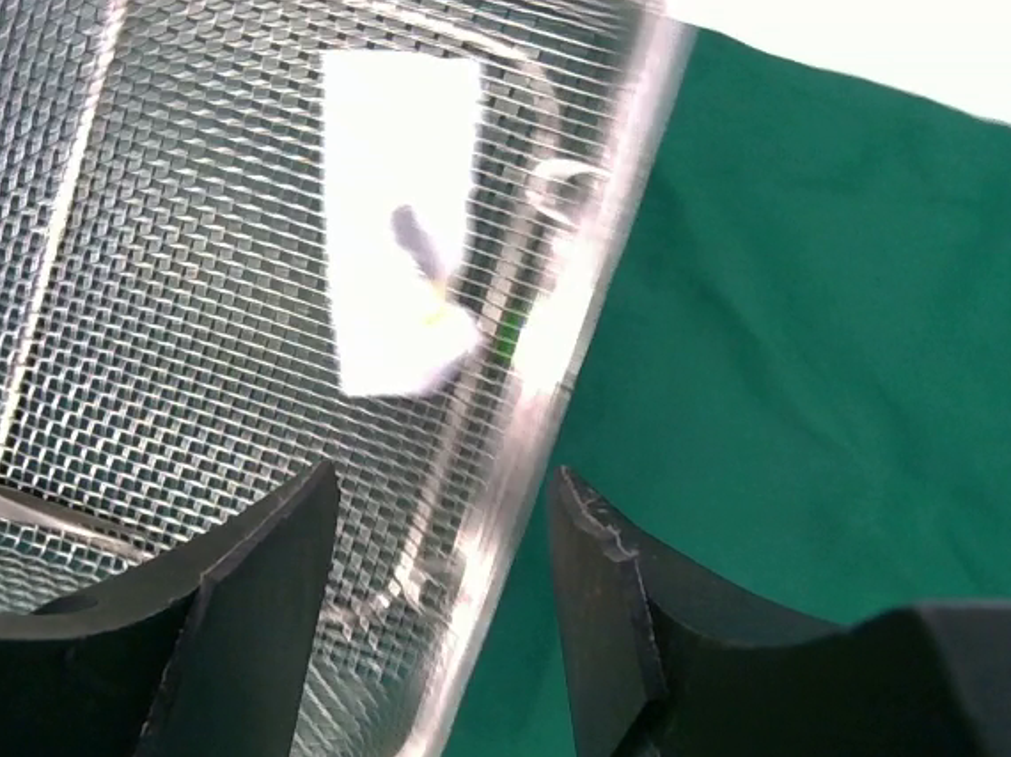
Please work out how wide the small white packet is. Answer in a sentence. The true width of the small white packet is 48 millimeters.
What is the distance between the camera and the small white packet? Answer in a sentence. From the lens, the small white packet is about 231 millimeters away.
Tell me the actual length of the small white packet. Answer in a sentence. Measured along its longest side, the small white packet is about 115 millimeters.
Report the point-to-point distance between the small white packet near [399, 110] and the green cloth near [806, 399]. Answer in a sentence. As the crow flies, the small white packet near [399, 110] to the green cloth near [806, 399] is 170 millimeters.
